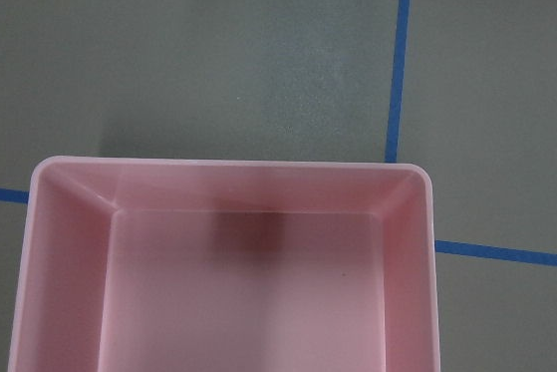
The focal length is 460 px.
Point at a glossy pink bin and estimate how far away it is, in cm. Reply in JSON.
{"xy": [227, 311], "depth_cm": 36.7}
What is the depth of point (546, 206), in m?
0.399
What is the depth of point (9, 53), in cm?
40.0
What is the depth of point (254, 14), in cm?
41.9
